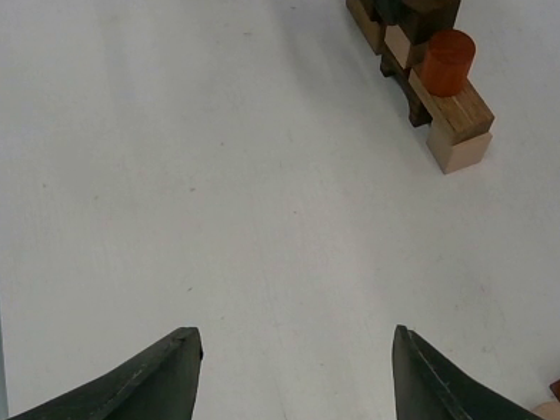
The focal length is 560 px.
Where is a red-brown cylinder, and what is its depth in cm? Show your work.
Location: (450, 50)
Edge pixels: (425, 55), (468, 70)
Apparent size = √((468 − 425)² + (70 − 55)²) = 46 px
True size ≈ 2.8 cm
Depth = focal length × true size ÷ apparent size = 560 × 2.8 ÷ 46 = 34.1 cm
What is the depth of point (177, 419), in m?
0.129
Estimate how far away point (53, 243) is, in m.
0.367
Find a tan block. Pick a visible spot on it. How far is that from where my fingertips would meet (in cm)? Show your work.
Where the fingertips would meet: at (295, 343), depth ≈ 14.9 cm
Tan block: at (453, 157), depth ≈ 37.5 cm
Ahead = object depth − fingertip depth = 37.5 − 14.9 = 22.6 cm
Right of the fingertips ≈ 9.6 cm
Down from the fingertips ≈ -9.9 cm
Straight-line distance = √(ahead² + right² + down²) = √(22.6² + 9.6² + (-9.9)²) = 26.5 cm
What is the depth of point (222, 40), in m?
0.435
